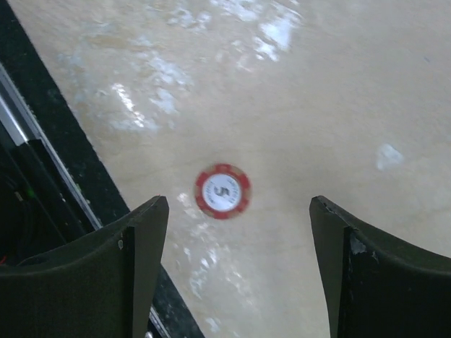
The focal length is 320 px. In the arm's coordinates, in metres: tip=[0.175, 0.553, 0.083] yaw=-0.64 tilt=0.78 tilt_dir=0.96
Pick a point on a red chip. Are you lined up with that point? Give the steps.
Red chip: at (222, 190)
Spot straight below the gripper: (242, 179)
Offset right in the image ≈ -0.014 m
Offset up in the image ≈ -0.008 m
Image right, in the arm's axes = (cos(yaw), sin(yaw)) = (cos(-0.64), sin(-0.64)) = (0.802, -0.597)
Image up, in the arm's axes = (-sin(yaw), cos(yaw)) = (0.597, 0.802)
Move = offset right * image right + offset up * image up = -0.014 * (0.802, -0.597) + (-0.008) * (0.597, 0.802) = (-0.016, 0.002) m
Goal = tip + move = (0.175, 0.553) + (-0.016, 0.002) = (0.159, 0.555) m
Distance to move = sqrt((-0.016)^2 + 0.002^2) = 0.016 m
Lined up (within 0.02 m)? 0.016 < 0.02, so yes
